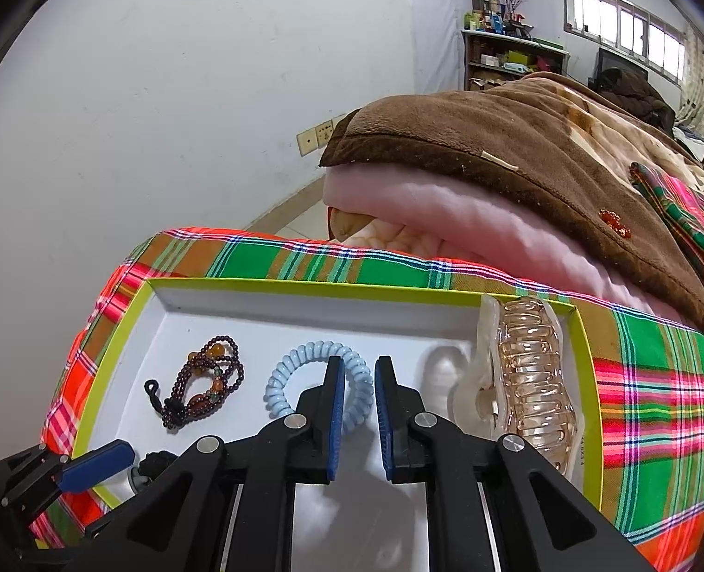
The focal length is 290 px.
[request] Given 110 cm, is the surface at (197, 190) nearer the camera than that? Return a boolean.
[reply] true
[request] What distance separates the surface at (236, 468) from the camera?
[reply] about 6.0 cm
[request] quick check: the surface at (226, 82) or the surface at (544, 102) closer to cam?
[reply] the surface at (544, 102)
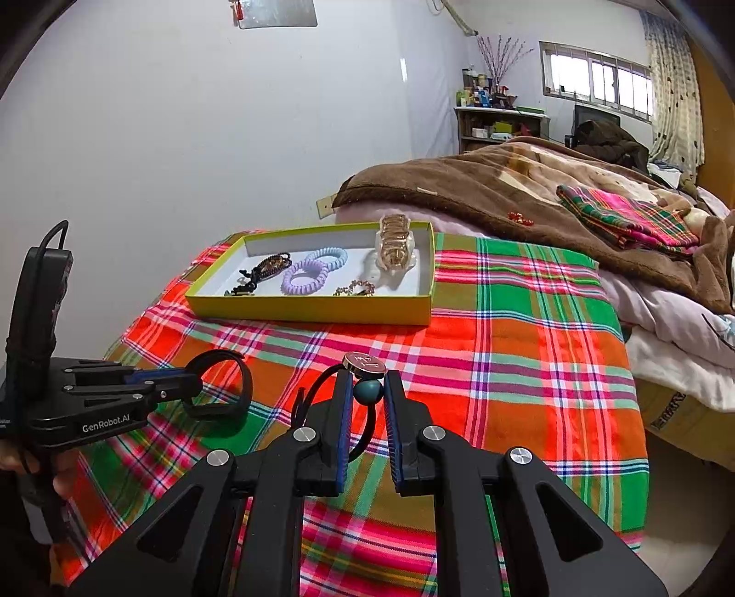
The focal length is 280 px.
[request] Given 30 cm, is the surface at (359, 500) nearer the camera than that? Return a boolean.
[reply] true
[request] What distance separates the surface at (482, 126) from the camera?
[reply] about 182.7 cm
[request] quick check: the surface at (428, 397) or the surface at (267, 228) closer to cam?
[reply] the surface at (428, 397)
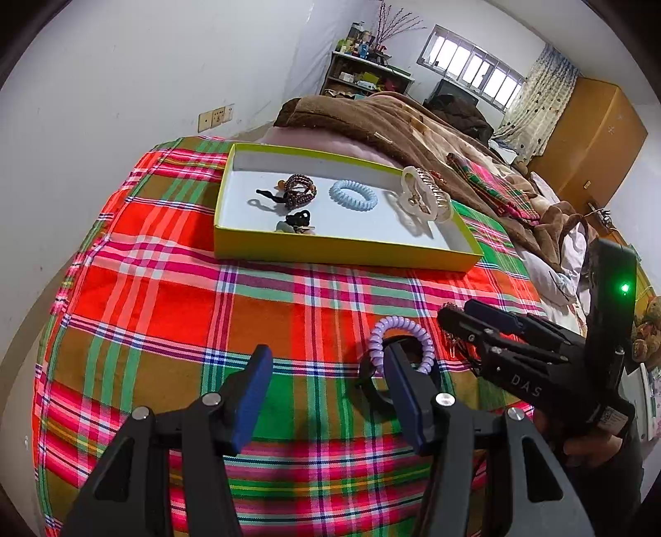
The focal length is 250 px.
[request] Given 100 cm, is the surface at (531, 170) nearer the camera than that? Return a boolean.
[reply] false
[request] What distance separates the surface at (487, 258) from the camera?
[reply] about 30.7 cm
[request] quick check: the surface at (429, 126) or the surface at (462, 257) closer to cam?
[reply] the surface at (462, 257)
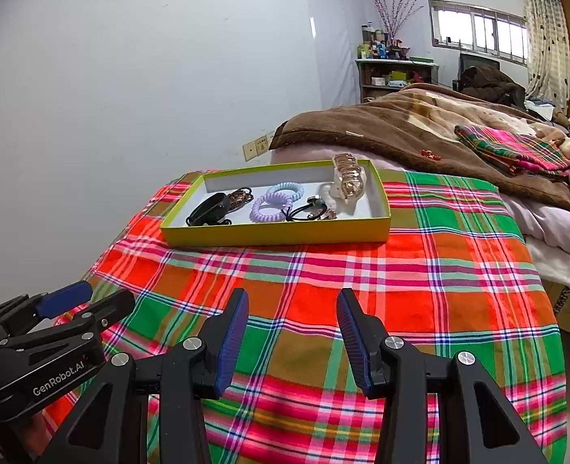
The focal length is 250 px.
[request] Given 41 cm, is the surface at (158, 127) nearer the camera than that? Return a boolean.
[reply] false
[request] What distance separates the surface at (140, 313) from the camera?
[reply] about 22.8 cm
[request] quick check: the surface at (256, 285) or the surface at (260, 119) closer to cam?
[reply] the surface at (256, 285)
